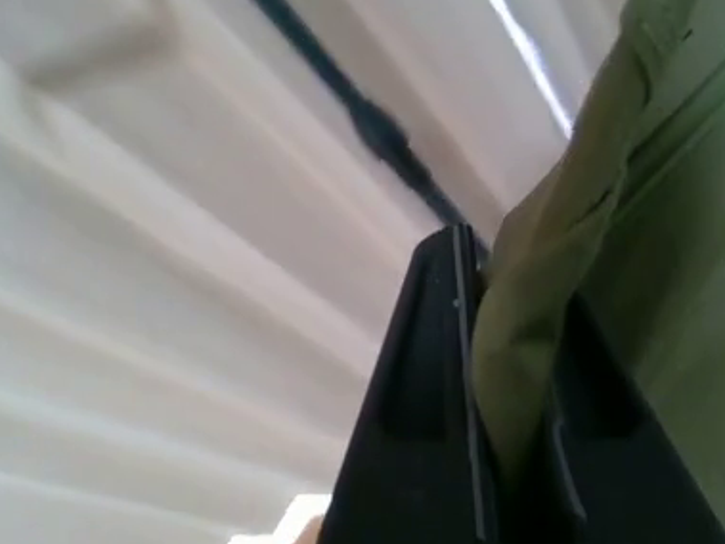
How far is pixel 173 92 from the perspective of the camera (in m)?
0.711

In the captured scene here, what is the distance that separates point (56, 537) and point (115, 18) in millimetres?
1096

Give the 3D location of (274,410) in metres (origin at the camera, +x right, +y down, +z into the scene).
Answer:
(-0.152, 0.250, 1.149)

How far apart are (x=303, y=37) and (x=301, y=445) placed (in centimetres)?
92.2

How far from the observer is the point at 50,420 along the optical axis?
1051 mm

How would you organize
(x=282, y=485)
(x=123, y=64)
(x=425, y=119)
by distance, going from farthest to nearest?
(x=282, y=485)
(x=425, y=119)
(x=123, y=64)

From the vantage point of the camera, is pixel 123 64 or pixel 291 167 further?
pixel 291 167

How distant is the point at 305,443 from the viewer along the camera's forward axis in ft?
4.109

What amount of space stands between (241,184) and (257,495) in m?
0.817

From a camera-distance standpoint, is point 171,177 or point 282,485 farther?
point 282,485

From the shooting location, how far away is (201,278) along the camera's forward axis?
919mm

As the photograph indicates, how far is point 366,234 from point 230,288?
21.3 cm

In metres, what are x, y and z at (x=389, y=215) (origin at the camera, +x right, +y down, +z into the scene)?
(0.044, -0.083, 0.923)

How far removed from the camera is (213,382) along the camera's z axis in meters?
1.060

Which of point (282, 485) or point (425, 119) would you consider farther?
point (282, 485)

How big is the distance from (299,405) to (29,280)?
50.0cm

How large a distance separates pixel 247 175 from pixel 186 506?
2.745ft

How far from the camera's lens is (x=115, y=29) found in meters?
0.652

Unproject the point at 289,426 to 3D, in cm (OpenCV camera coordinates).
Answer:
(-13.1, 29.0, 119.5)

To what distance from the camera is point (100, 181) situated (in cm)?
76.9

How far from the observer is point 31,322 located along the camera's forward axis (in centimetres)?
89.6

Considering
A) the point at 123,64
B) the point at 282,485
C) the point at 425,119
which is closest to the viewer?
the point at 123,64

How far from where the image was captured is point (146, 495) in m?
1.270
